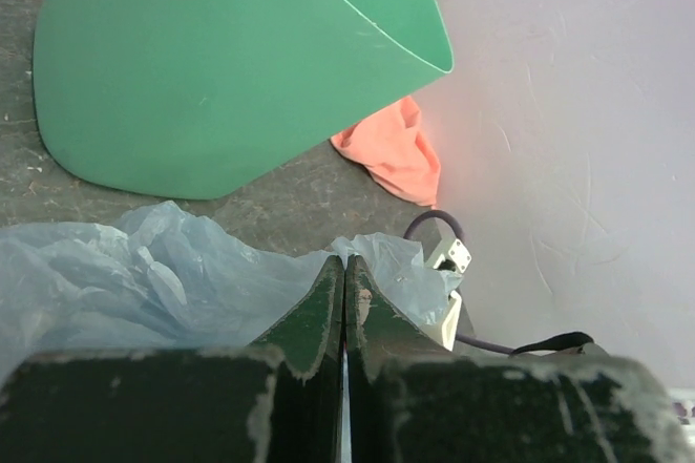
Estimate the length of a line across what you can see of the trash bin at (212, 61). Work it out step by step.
Actual size: about 28.6 cm
Edges: (34, 78), (434, 78)
Size in the image = 434 - 34 = 400 px
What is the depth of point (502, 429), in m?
0.03
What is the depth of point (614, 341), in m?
0.70
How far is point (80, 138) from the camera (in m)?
0.31
